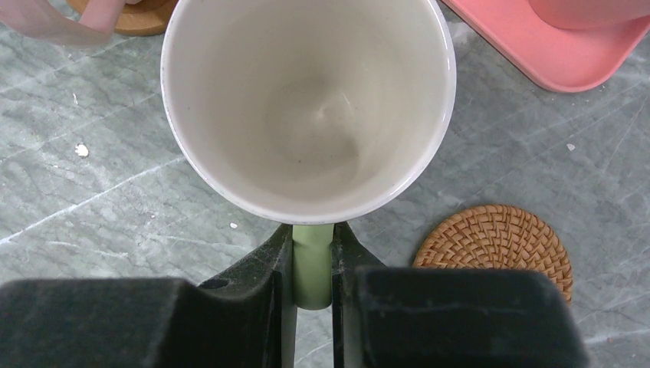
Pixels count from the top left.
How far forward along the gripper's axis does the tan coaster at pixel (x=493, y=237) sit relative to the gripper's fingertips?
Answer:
0.03 meters
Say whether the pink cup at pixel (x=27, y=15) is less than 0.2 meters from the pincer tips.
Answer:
Yes
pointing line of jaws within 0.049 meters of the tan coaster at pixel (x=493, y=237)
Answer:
No
